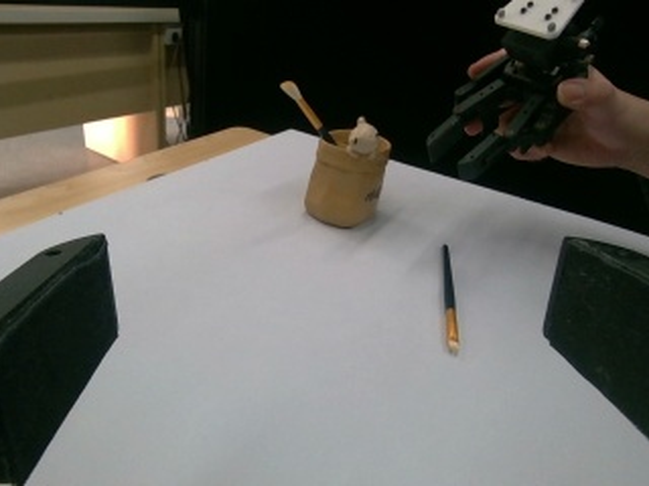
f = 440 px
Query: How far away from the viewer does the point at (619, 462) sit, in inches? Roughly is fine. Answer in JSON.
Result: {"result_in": 10}
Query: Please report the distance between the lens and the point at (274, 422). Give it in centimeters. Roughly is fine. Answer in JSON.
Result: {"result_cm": 24}
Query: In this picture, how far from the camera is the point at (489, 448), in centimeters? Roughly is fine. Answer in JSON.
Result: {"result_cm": 25}
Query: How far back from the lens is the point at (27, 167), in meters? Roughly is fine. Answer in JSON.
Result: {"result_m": 1.96}
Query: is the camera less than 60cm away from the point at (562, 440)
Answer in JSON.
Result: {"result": true}
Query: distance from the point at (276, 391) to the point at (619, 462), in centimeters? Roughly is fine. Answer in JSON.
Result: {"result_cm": 20}
